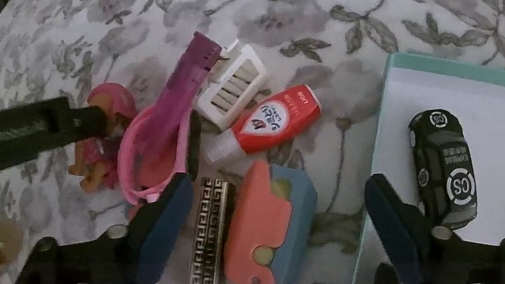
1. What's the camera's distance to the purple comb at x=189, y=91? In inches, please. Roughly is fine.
roughly 6 inches
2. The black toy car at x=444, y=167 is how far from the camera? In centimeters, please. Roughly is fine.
roughly 12 centimeters
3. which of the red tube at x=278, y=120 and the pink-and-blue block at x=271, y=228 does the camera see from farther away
the red tube
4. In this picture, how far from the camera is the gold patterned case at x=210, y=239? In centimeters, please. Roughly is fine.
roughly 13 centimeters
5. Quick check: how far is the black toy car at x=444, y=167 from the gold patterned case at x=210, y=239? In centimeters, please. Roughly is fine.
roughly 13 centimeters
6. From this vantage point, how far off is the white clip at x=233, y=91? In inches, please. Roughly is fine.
roughly 7 inches
